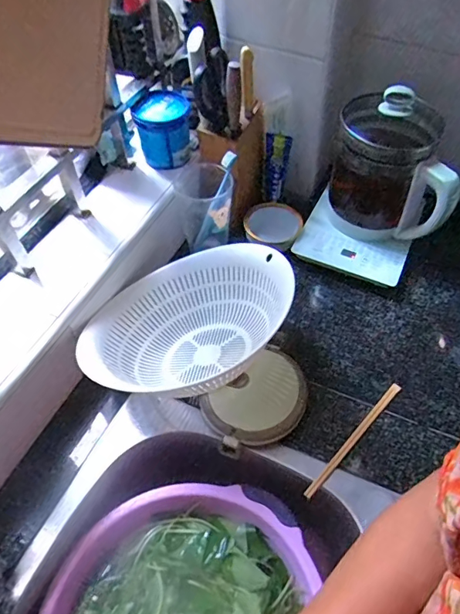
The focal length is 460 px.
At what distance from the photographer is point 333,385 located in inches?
25.26

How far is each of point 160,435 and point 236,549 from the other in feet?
0.585

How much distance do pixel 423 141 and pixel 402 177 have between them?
0.350ft

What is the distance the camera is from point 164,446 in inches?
24.16

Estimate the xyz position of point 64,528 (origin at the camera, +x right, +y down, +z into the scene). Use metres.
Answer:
(-0.199, 0.268, 0.557)

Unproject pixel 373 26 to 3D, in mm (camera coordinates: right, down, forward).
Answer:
(194, -374, 624)

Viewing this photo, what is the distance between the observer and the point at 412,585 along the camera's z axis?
336 mm

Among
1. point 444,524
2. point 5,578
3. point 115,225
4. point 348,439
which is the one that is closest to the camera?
point 444,524

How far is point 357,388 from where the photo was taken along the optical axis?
642mm

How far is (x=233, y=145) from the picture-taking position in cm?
73.5

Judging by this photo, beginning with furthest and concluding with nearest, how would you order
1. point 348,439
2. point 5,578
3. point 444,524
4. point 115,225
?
point 115,225
point 348,439
point 5,578
point 444,524

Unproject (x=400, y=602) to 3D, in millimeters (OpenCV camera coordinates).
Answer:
(132, 230, 337)

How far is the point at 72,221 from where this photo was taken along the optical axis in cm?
69.5

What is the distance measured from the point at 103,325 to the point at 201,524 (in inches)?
11.64

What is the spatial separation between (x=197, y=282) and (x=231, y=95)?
0.268 m

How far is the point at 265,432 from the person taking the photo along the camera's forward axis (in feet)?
1.920

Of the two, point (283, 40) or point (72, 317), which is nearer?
point (72, 317)

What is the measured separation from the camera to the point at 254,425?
0.585 meters

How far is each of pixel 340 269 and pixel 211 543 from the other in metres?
0.450

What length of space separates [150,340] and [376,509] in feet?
1.221

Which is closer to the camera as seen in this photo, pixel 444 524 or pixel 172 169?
pixel 444 524

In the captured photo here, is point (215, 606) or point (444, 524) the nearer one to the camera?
point (444, 524)

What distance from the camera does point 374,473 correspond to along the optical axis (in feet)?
1.861
